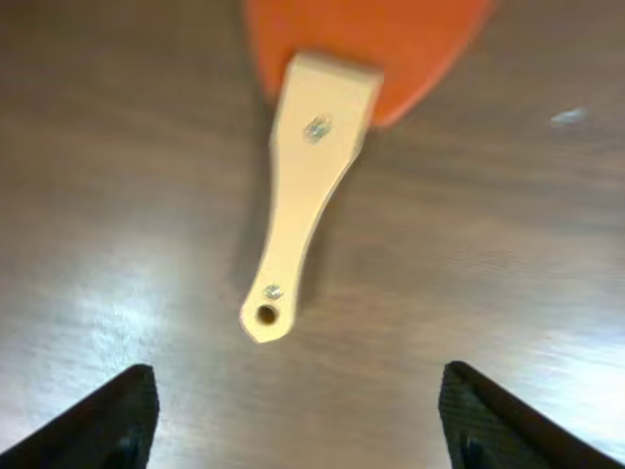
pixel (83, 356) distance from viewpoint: 0.245 m
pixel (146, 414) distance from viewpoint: 0.088 m
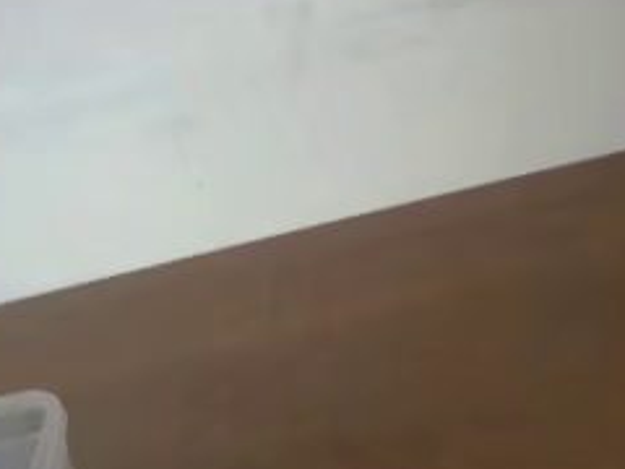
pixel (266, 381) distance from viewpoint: 0.464 m
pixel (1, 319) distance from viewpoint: 0.627 m
